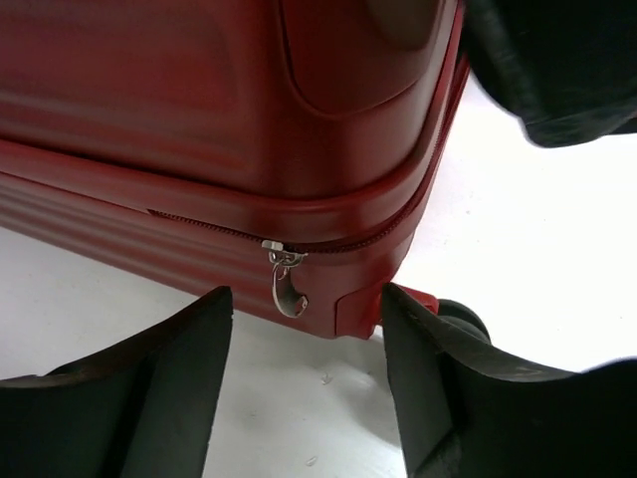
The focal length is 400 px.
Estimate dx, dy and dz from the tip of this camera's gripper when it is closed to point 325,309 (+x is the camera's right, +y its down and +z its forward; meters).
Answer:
(0.008, 0.013, 0.039)

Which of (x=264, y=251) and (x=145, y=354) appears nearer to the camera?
(x=145, y=354)

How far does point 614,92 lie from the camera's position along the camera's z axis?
0.215 ft

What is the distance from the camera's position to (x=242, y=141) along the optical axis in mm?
101

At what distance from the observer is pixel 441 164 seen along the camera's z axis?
0.34 m

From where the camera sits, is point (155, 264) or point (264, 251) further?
point (155, 264)

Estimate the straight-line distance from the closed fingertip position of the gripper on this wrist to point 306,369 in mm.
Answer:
107

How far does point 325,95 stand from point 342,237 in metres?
0.05

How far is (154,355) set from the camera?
8.3cm

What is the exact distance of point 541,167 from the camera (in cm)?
33.6

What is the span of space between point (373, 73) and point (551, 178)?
30.3cm

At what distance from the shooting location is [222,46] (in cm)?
8.3

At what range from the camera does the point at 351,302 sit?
182mm

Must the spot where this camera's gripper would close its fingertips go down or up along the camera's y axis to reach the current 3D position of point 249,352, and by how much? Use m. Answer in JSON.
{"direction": "down", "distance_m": 0.050}

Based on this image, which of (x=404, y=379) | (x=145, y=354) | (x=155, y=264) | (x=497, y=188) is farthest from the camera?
(x=497, y=188)

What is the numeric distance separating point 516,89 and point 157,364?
0.287 ft

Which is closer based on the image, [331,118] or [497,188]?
[331,118]

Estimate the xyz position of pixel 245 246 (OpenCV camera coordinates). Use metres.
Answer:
(-0.029, 0.002, 0.153)

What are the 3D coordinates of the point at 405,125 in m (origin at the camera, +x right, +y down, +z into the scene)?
(0.024, -0.033, 0.110)

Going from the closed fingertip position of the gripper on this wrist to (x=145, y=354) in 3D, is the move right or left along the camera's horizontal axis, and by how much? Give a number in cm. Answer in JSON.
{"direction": "left", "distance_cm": 3.2}

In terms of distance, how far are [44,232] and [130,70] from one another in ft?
0.70

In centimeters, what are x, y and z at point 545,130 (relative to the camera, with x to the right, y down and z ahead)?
(4.4, -2.2, 7.6)

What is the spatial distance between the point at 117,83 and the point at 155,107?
0.01 meters

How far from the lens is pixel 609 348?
0.25m

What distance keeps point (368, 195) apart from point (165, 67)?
6.2cm

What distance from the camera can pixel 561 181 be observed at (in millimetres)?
326

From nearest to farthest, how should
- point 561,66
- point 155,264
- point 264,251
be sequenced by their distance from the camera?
point 561,66 → point 264,251 → point 155,264
